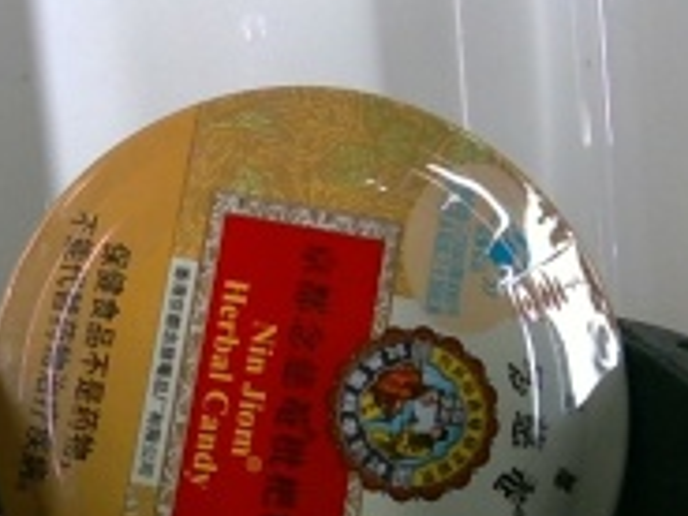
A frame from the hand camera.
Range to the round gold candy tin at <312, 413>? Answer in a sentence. The round gold candy tin at <312, 413> lies at roughly 8.1 cm from the camera.
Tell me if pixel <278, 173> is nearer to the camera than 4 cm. no
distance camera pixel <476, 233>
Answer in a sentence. The distance from the camera to pixel <476, 233> comes out to 8.4 cm.
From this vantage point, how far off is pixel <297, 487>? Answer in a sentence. The range from the camera to pixel <297, 487> is 8.0 cm.
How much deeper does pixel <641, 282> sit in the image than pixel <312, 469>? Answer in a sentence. Taking pixel <312, 469> as the reference, pixel <641, 282> is farther away by 12.0 cm.
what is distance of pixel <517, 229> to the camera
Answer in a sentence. The camera sees pixel <517, 229> at a depth of 8.5 cm.
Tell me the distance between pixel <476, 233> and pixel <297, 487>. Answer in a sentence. Measured point to point, pixel <476, 233> and pixel <297, 487> are 3.1 cm apart.
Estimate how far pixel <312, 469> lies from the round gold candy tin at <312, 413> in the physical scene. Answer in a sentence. A straight line from the round gold candy tin at <312, 413> to pixel <312, 469> would be 0.6 cm long.
